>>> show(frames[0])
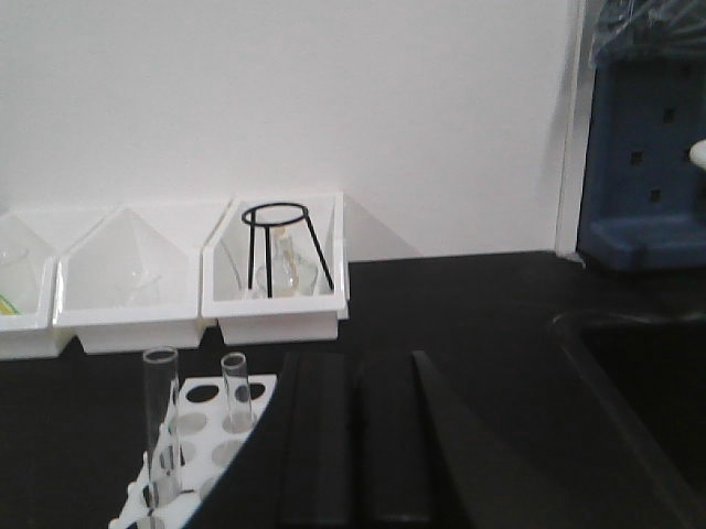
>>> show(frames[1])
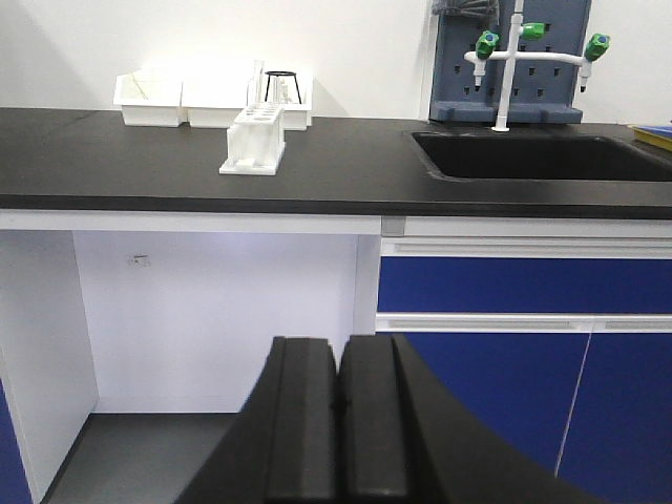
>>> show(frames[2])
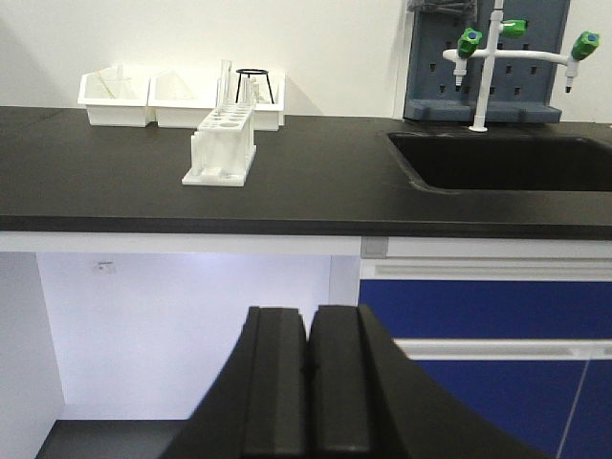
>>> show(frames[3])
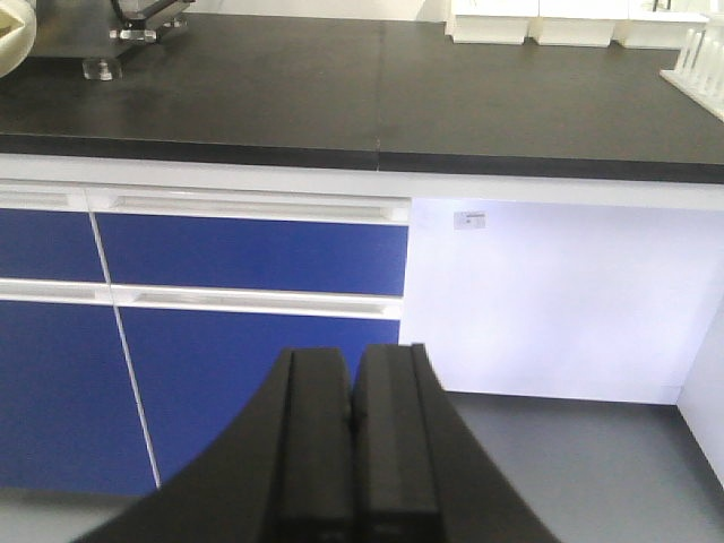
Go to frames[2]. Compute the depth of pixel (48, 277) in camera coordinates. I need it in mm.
1068
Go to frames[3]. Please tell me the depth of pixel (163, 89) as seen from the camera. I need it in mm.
767
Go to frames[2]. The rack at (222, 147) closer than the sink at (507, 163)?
yes
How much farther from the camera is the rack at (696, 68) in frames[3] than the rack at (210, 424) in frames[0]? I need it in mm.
440
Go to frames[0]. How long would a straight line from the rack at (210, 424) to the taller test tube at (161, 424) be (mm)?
72
